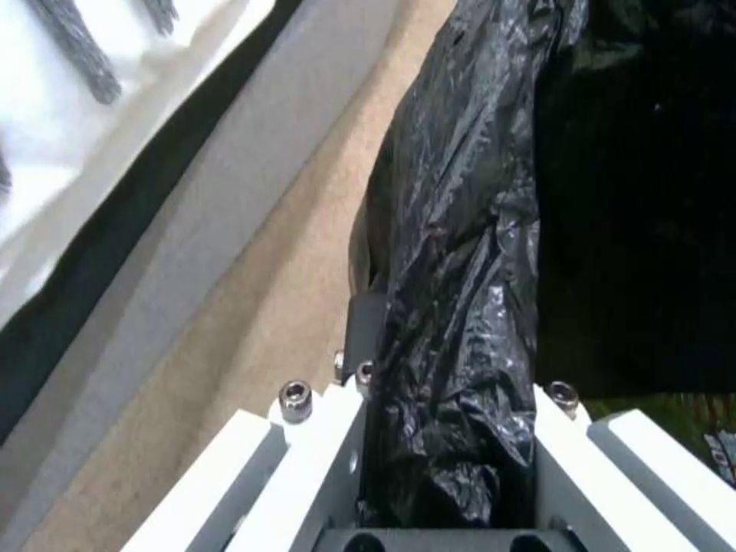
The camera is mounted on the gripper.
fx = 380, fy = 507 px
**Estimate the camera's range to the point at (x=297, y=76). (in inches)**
20.5 in.

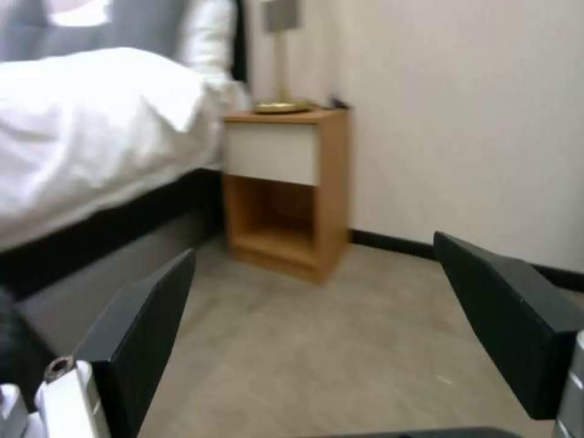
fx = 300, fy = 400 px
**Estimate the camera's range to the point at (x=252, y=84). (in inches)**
53.3 in.

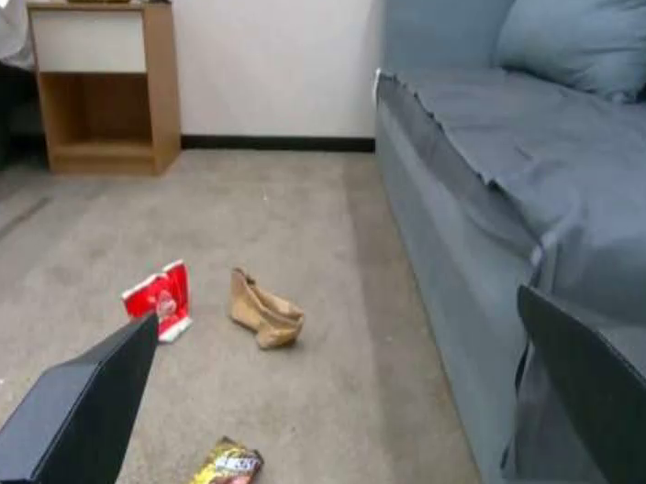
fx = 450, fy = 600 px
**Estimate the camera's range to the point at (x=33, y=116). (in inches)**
71.1 in.

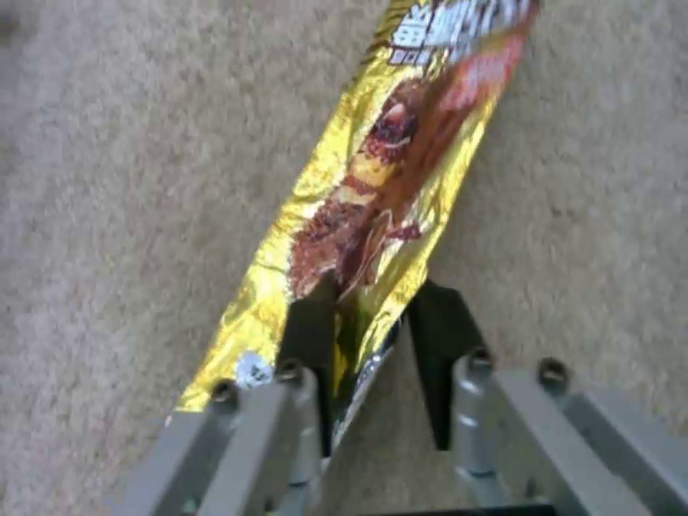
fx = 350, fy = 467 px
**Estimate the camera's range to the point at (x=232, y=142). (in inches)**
6.4 in.

